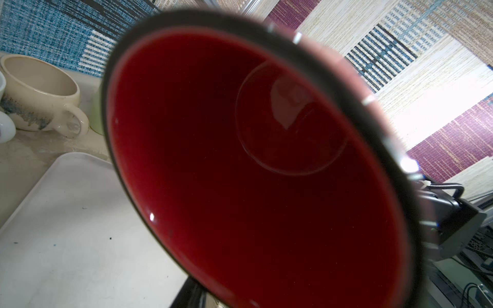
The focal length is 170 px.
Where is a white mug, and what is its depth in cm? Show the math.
Pixel: (40, 102)
Endpoints: (37, 130), (49, 63)
Span in the image = sqrt((49 - 37)^2 + (130 - 63)^2) = 68 px
True span: about 11.1 cm
Distance = focal length * true span / span in the image = 170 * 11.1 / 68 = 27.8 cm
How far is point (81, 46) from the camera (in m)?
0.460
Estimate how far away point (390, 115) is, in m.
0.578
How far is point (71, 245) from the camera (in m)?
0.235
